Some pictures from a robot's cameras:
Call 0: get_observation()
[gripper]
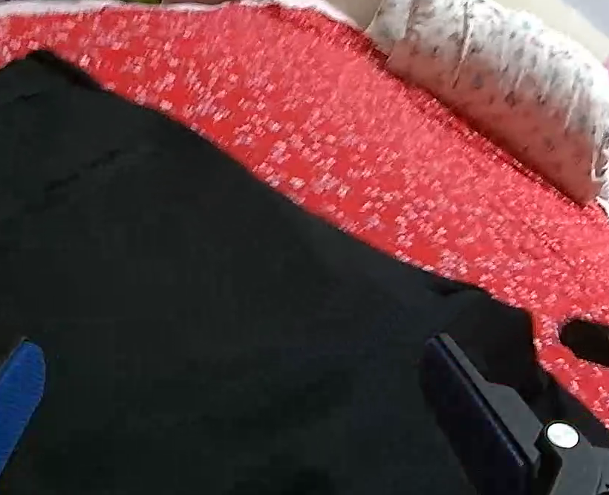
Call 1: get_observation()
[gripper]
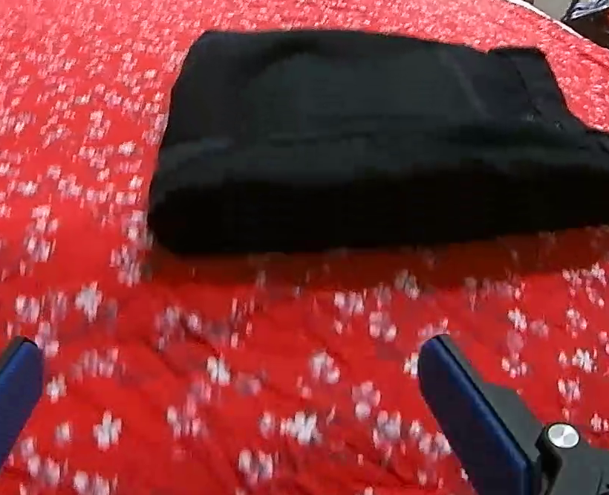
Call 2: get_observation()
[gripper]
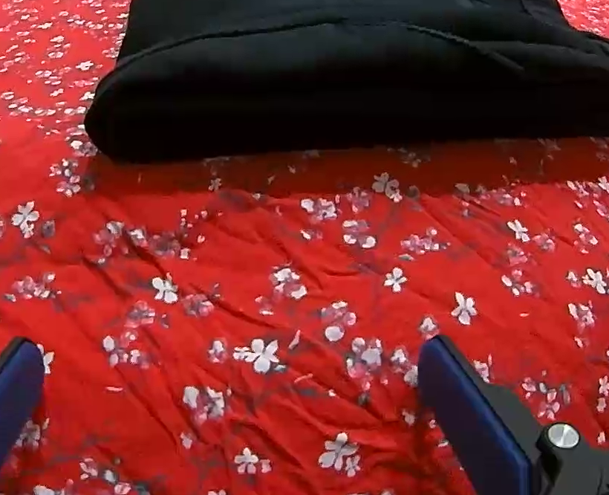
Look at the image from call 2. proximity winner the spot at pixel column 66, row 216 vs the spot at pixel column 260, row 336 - The spot at pixel column 260, row 336
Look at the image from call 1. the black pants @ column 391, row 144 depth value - 240 mm
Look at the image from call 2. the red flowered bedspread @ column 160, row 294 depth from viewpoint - 124 mm
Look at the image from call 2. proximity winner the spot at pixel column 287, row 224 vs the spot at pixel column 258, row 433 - The spot at pixel column 258, row 433
